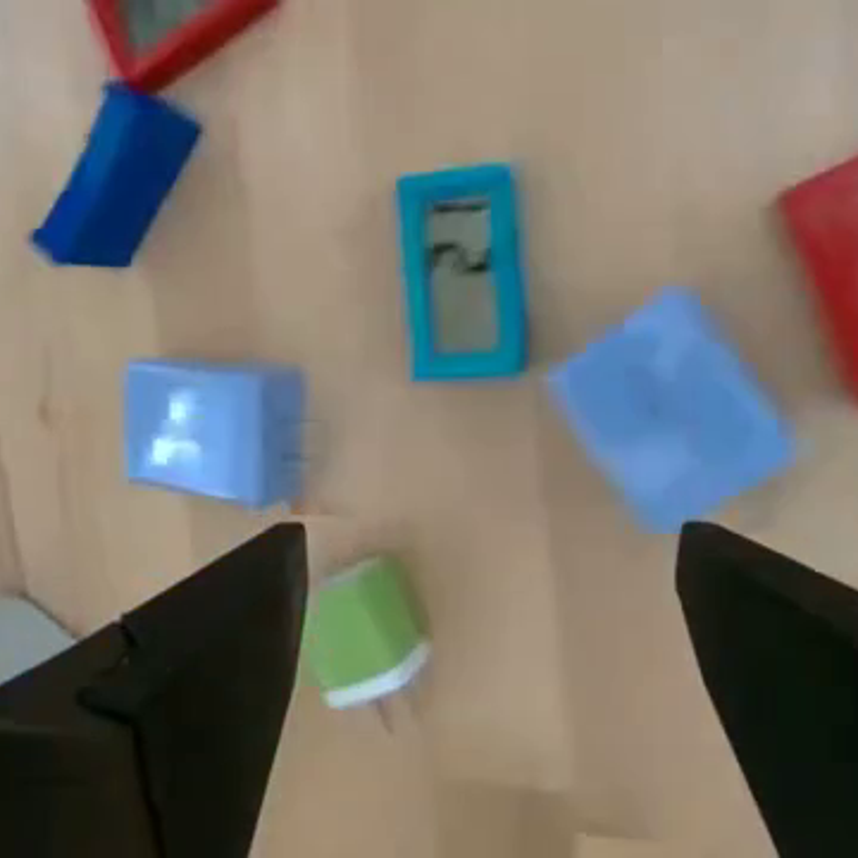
The gap between the jaw tips and the light-blue block at (x=666, y=408) is about 11 cm.
